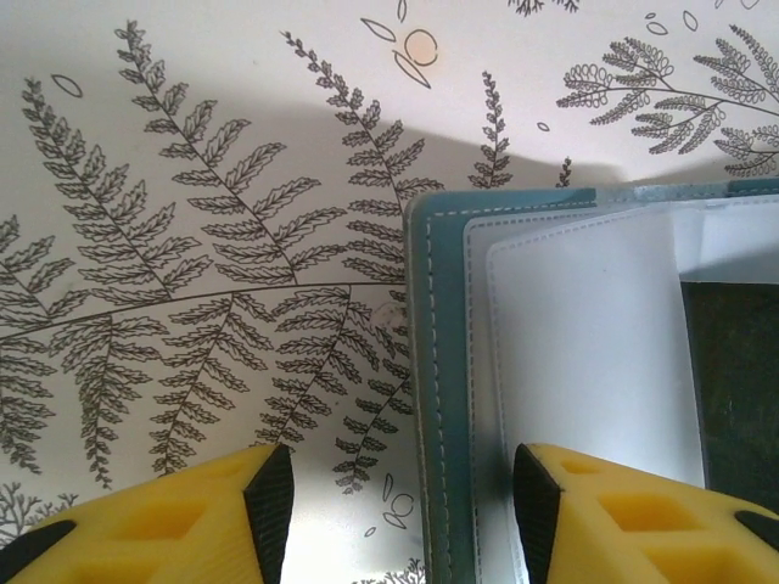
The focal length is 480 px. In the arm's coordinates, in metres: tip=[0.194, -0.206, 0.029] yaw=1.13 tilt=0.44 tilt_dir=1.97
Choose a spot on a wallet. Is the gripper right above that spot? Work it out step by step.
Wallet: at (555, 304)
Spot straight below the gripper: (402, 466)
Offset right in the picture ~ 0.036 m
Offset up in the picture ~ 0.030 m
Picture right, in the arm's axes = (cos(yaw), sin(yaw)) = (cos(1.13), sin(1.13)) = (0.427, 0.904)
Picture up, in the arm's axes = (-sin(yaw), cos(yaw)) = (-0.904, 0.427)
Move = offset right * picture right + offset up * picture up = 0.036 * (0.427, 0.904) + 0.030 * (-0.904, 0.427) = (-0.012, 0.045) m
Goal = tip + move = (0.194, -0.206) + (-0.012, 0.045) = (0.182, -0.161) m
Distance to move = sqrt((-0.012)**2 + 0.045**2) = 0.047 m
Lined up (within 0.02 m)? 0.047 >= 0.02, so no
